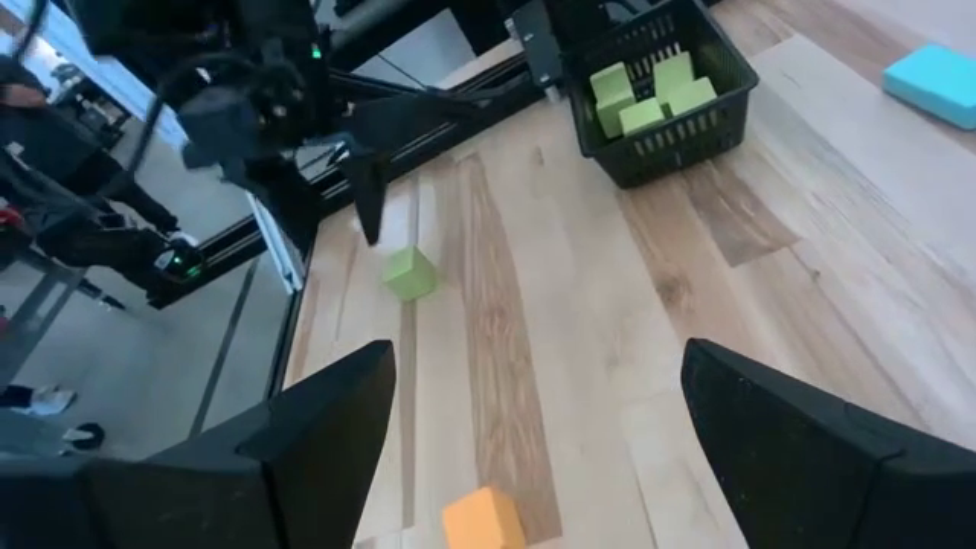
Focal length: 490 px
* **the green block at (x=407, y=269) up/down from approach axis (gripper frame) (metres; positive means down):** 0.074
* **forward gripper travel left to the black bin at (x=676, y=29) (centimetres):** 35.6
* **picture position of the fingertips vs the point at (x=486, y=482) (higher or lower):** higher
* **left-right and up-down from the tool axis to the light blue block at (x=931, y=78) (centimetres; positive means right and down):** [23.7, -6.5]
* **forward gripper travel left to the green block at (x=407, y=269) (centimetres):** 27.3
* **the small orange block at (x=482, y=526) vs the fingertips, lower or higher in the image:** lower
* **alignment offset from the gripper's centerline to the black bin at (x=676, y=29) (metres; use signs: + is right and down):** [0.138, -0.107]
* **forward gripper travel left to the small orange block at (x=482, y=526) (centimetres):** 8.4
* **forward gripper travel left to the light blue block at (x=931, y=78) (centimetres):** 20.5
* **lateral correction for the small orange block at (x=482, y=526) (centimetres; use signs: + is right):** -1.7
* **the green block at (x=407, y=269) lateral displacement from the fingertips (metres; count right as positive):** -0.081
